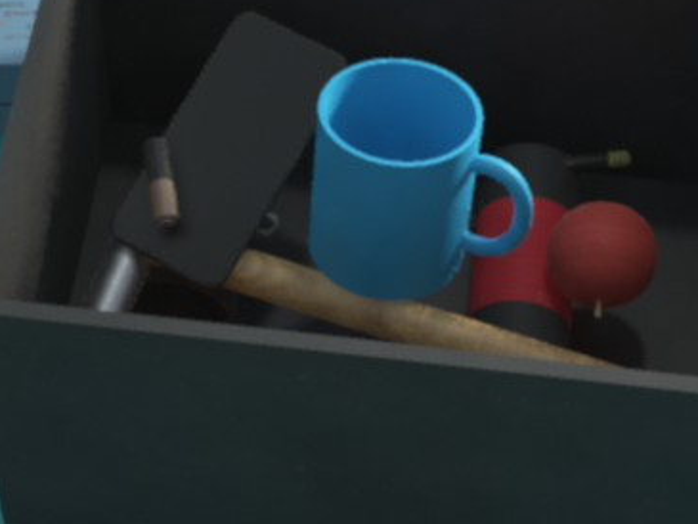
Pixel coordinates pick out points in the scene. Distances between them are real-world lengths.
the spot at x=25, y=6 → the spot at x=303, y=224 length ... 0.7 ft
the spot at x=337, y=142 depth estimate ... 3.7 ft
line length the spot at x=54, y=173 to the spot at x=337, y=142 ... 0.6 ft
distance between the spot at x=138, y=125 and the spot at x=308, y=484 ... 1.1 ft
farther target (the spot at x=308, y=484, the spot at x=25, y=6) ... the spot at x=25, y=6
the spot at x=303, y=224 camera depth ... 4.4 ft
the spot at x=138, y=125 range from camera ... 4.5 ft
